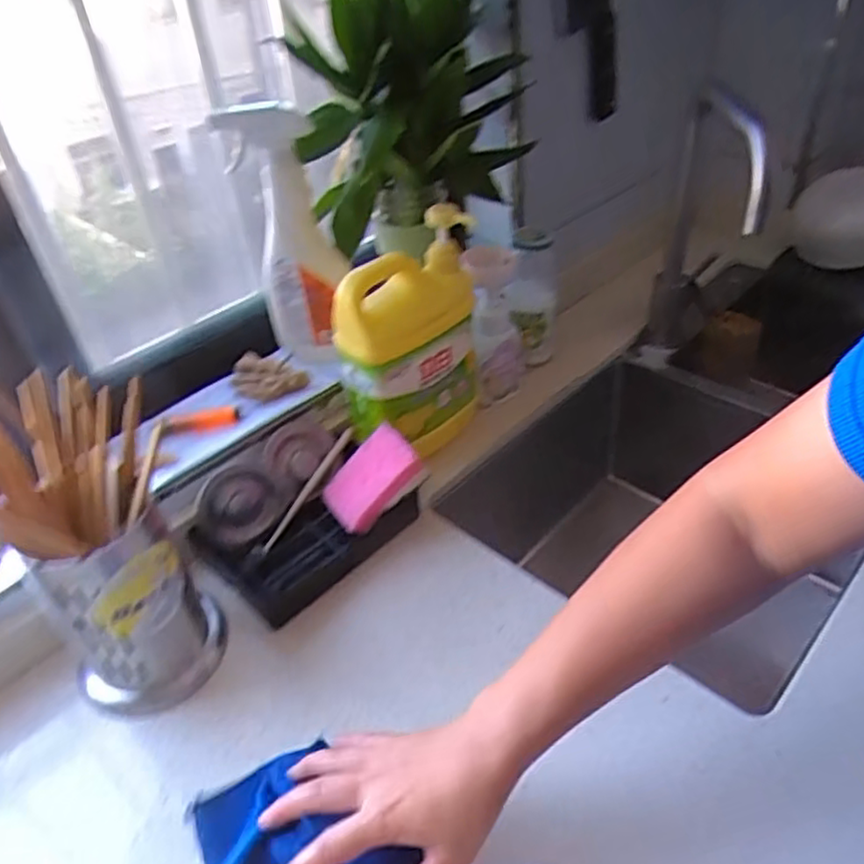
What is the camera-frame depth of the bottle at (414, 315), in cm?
68.8
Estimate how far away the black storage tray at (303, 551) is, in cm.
66.2
